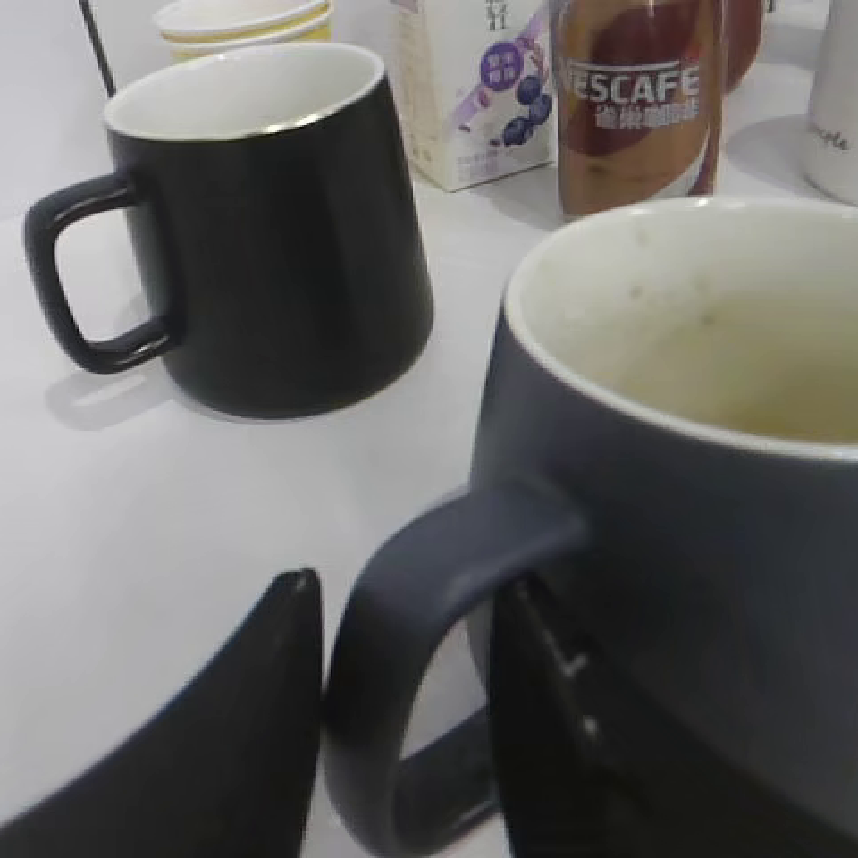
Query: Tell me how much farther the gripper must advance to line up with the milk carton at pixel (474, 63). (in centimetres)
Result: 28.3 centimetres
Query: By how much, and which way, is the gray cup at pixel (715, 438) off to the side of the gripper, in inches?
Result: 1.4 inches right
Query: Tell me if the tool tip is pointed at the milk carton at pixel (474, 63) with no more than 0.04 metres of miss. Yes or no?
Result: No
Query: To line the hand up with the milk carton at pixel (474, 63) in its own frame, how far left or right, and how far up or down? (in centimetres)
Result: 3.2 centimetres right, 7.1 centimetres up
